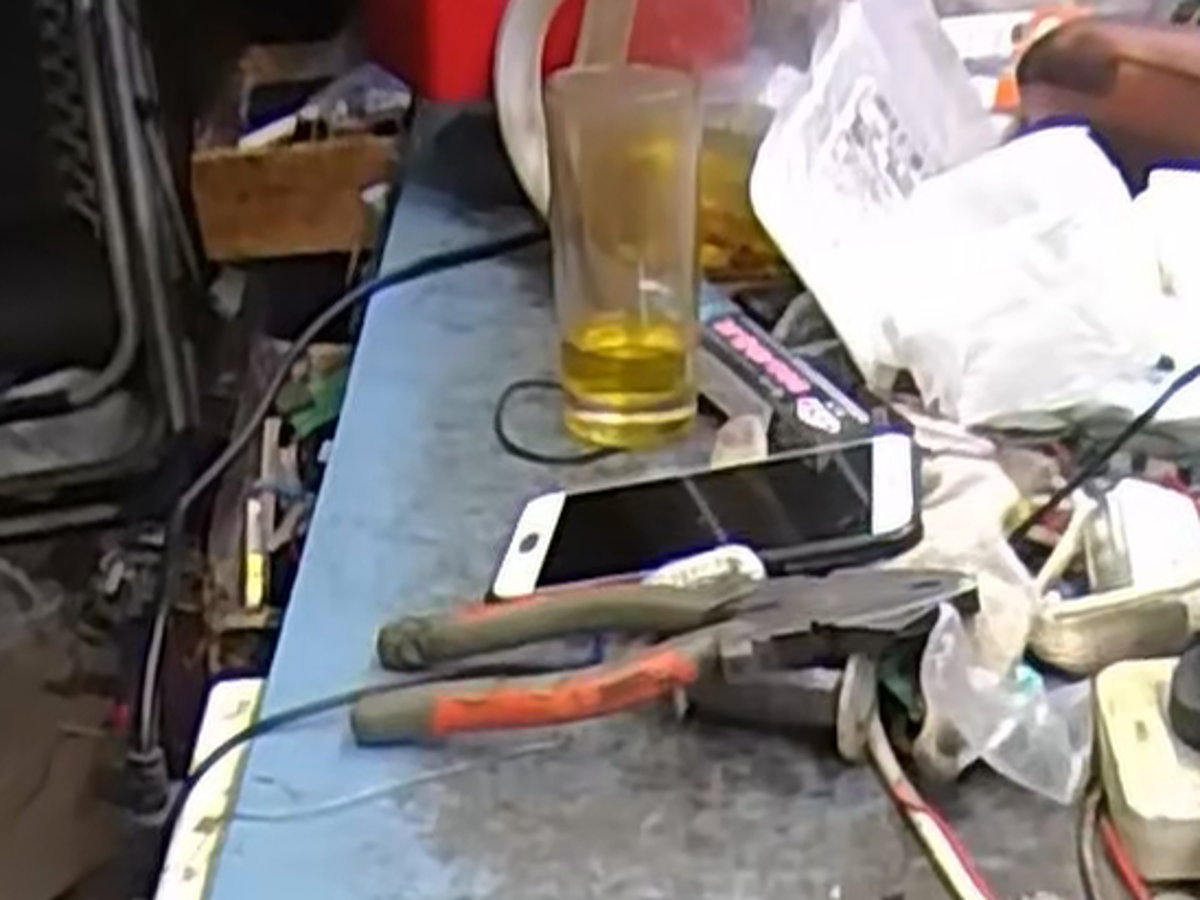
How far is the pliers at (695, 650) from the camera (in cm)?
52.0
